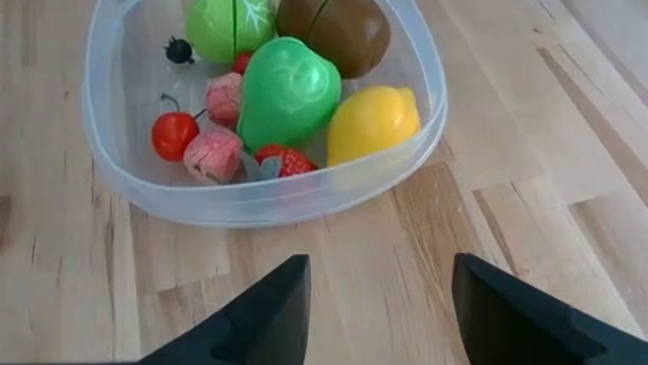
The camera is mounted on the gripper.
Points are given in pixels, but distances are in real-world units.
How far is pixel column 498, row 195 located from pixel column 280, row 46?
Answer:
~13.8 centimetres.
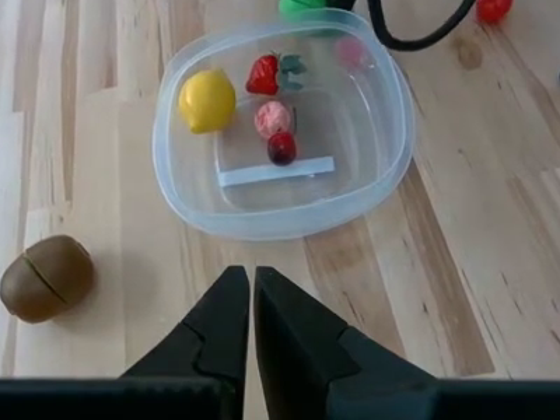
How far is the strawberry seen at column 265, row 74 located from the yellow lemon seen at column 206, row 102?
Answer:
~5.0 centimetres.
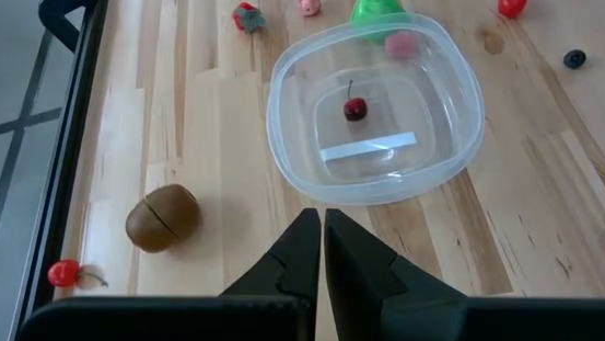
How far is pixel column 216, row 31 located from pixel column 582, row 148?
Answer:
~41.4 centimetres.
